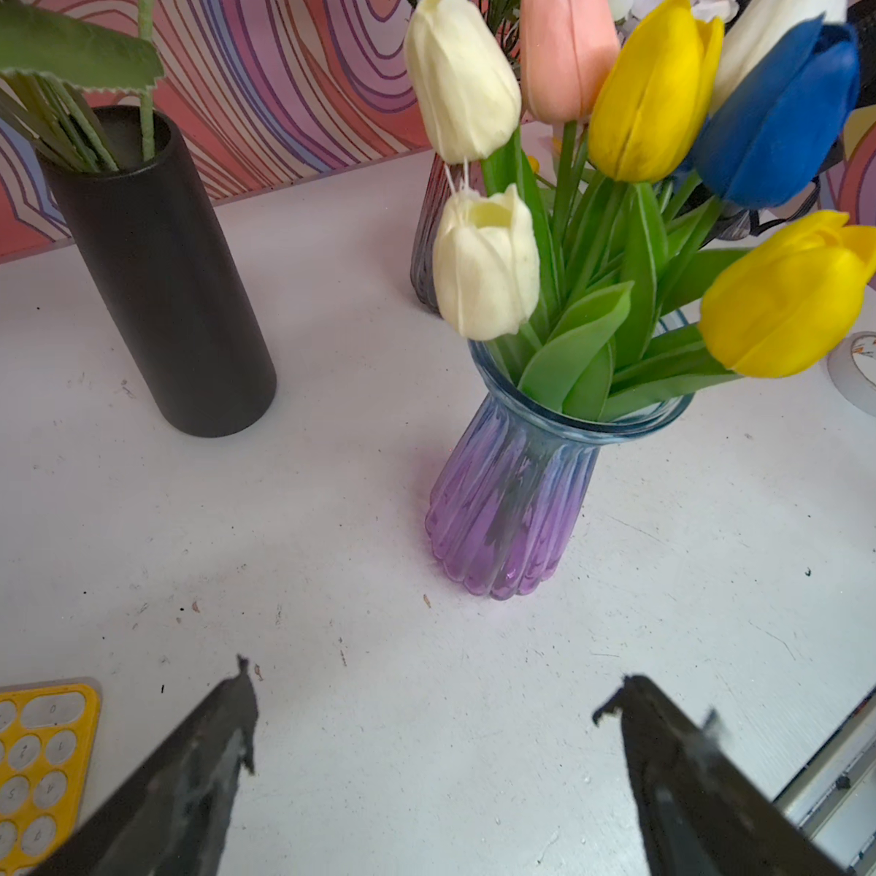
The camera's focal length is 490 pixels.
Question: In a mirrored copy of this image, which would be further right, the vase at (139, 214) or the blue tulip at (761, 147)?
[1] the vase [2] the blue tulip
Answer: 1

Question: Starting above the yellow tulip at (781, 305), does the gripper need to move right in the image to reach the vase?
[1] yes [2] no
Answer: 2

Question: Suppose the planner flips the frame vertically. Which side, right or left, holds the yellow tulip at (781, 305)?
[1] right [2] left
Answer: 1

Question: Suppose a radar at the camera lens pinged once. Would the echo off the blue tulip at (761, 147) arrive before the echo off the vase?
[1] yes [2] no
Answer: 1

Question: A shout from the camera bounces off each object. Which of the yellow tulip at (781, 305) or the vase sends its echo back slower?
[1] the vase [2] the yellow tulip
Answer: 1

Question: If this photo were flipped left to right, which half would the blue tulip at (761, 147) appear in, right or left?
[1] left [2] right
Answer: 1

